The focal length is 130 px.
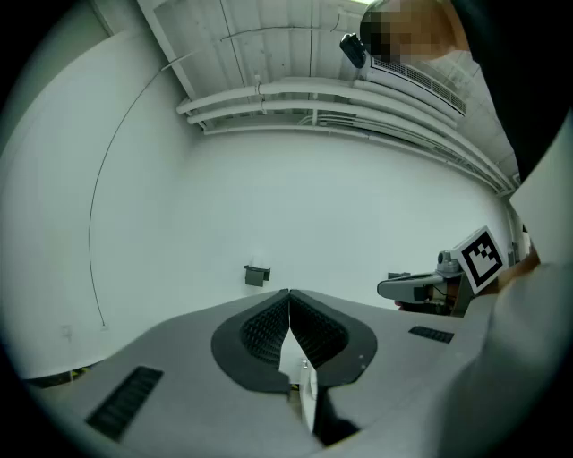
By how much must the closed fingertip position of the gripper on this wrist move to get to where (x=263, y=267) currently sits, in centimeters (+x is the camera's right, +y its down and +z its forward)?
(-19.2, 26.3, 89.4)

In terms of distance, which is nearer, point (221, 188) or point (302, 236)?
point (302, 236)

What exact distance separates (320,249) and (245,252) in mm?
584

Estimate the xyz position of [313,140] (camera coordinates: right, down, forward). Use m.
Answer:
(0.282, -0.931, 1.303)

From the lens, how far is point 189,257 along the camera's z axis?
1.03 meters

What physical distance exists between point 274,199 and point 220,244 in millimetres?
592

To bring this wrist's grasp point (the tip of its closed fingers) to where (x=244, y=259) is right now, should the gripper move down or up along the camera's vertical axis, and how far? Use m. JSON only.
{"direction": "down", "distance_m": 0.208}

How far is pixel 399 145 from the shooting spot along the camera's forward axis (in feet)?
3.89

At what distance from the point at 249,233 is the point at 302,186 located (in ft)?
1.99

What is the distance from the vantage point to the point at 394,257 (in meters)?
0.97

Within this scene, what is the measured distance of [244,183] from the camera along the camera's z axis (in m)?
1.19

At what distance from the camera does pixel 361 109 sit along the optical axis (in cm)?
93.6

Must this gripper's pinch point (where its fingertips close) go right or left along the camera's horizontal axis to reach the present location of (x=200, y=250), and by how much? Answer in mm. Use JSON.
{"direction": "left", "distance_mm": 759}

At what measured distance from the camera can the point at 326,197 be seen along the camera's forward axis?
3.701 ft

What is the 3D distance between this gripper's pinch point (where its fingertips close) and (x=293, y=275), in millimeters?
928

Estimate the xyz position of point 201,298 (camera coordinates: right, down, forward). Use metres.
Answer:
(-0.722, 0.605, 0.950)

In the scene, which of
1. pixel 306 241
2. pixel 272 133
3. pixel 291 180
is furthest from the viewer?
pixel 272 133

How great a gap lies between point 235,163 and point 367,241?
4.725ft

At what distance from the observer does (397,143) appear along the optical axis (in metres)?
1.18

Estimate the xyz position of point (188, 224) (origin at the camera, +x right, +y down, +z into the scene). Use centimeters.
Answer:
(-93.5, -1.8, 111.0)

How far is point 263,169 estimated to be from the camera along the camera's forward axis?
1224 mm

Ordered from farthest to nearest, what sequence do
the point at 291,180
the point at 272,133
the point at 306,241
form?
the point at 272,133
the point at 291,180
the point at 306,241

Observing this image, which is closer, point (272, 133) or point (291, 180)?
point (291, 180)

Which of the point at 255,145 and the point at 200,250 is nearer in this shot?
the point at 200,250

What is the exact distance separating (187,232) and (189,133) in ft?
4.18

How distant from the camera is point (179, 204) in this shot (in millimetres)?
1171

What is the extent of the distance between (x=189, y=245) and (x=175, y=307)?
0.60 metres
